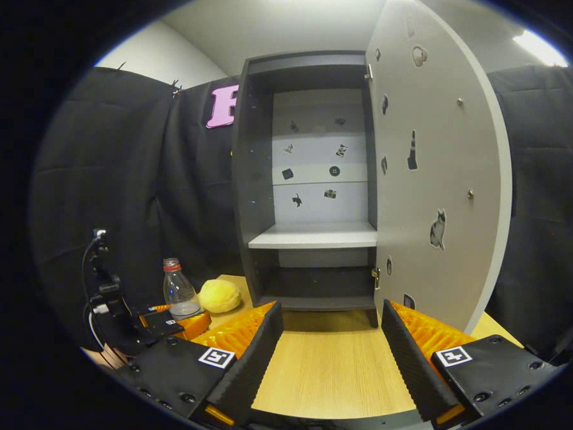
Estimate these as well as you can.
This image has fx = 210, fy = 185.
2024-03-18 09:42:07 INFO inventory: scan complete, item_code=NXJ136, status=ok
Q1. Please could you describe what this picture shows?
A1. A gripper with orange and black fingers faces an open, empty grey cabinet on a wooden surface, with a bottle and a round yellow object to the left and dark curtains behind.

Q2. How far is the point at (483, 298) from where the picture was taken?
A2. 89 mm

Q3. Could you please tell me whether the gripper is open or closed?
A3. The gripper is open.

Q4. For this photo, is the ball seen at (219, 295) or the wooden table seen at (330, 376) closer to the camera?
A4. The wooden table

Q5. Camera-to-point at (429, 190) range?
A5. 187 mm

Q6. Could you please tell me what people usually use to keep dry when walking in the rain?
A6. An umbrella or raincoat

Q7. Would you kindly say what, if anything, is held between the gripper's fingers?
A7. Nothing

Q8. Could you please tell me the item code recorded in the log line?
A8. NXJ136

